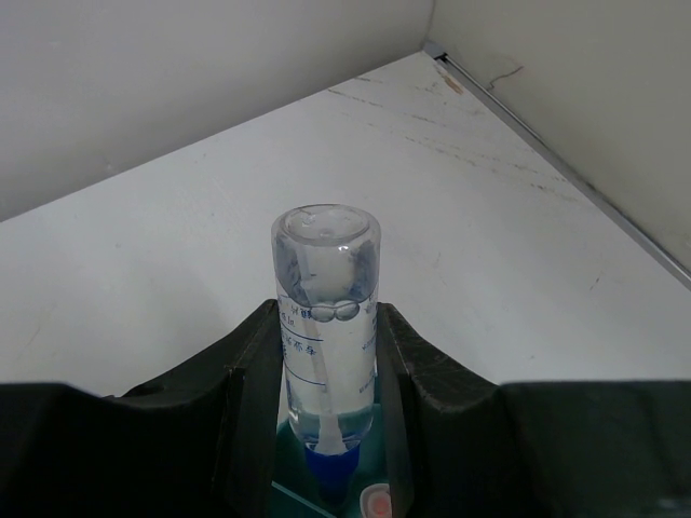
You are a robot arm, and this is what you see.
Camera distance of the surface at (86, 380), in inches? Roughly is fine.
Answer: 10 inches.
So how far away from us is the surface at (563, 489) in this picture, in inches? Roughly is fine.
Answer: 1 inch.
From this vantage point, how far off is the surface at (45, 188), in inches? Roughly is fine.
Answer: 13 inches.
Is the camera closer to the surface at (334, 404) than to the surface at (168, 200)? Yes or no?
Answer: Yes.
From the camera's point of view, which is nearer: the surface at (626, 58) or the surface at (584, 451)?
Answer: The surface at (584, 451).
